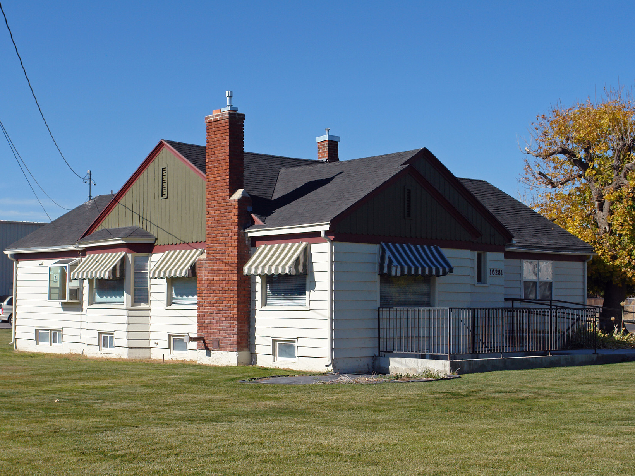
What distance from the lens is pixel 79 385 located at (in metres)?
14.7

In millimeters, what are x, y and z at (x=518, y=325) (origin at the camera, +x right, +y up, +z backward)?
(5125, -2225, -19699)

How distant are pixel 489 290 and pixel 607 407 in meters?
9.27

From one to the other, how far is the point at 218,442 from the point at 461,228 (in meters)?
12.4

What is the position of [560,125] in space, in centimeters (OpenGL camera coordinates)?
(933, 433, -2978)

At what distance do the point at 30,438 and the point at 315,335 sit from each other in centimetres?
859

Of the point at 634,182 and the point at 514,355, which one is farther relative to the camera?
the point at 634,182

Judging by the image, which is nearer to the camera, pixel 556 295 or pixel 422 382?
pixel 422 382

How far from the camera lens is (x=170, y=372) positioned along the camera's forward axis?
667 inches

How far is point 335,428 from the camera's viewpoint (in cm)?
960

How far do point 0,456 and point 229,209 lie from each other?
11.0 m

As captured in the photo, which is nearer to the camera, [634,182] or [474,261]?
[474,261]

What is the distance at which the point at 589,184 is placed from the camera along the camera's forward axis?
29082 millimetres

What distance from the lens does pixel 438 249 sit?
61.5 feet

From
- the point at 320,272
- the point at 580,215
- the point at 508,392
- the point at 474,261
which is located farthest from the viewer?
the point at 580,215

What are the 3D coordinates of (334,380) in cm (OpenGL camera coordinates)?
(33, -281, -1513)

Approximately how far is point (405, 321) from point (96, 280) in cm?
962

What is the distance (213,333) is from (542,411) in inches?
372

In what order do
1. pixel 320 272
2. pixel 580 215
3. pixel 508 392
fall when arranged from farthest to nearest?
1. pixel 580 215
2. pixel 320 272
3. pixel 508 392

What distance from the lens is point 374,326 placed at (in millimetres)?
17263

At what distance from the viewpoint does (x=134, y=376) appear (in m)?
16.3

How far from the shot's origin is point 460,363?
646 inches

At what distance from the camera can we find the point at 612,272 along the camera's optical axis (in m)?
27.7
